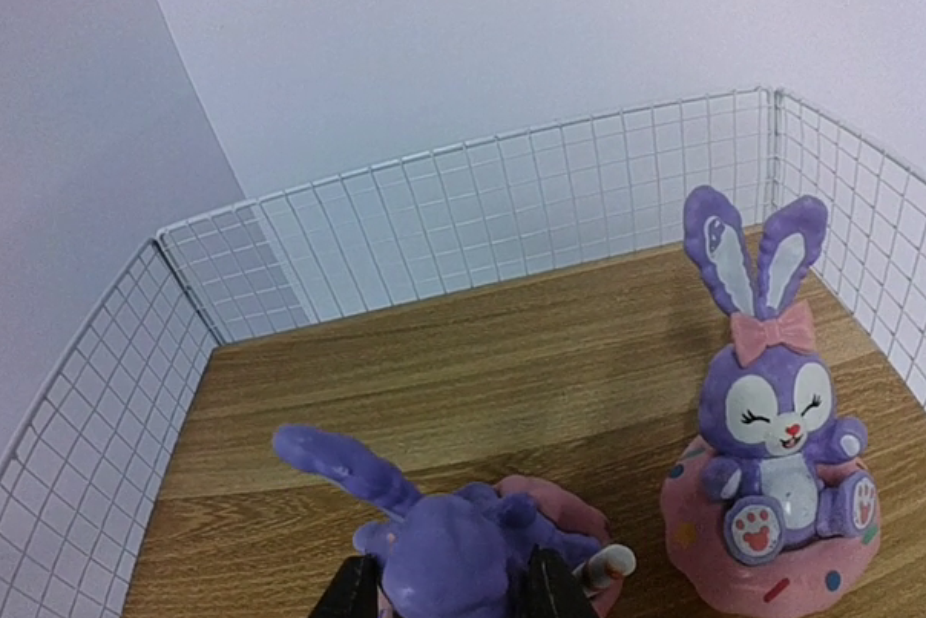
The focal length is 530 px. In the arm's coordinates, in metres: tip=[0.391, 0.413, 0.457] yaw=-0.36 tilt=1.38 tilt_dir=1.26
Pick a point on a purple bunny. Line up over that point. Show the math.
Purple bunny: at (460, 552)
Spot straight below the gripper: (448, 579)
Offset right in the image ≈ 0.006 m
Offset up in the image ≈ -0.002 m
Image right, in the arm's axes = (cos(yaw), sin(yaw)) = (cos(-0.36), sin(-0.36)) = (0.936, -0.352)
Image up, in the arm's axes = (-sin(yaw), cos(yaw)) = (0.352, 0.936)
Move = offset right × image right + offset up × image up = 0.006 × (0.936, -0.352) + (-0.002) × (0.352, 0.936) = (0.005, -0.004) m
Goal = tip + move = (0.391, 0.413) + (0.005, -0.004) = (0.396, 0.409) m
Length of the move = √(0.005² + (-0.004)²) = 0.006 m
Lined up already (within 0.02 m)? 0.006 < 0.02, so yes
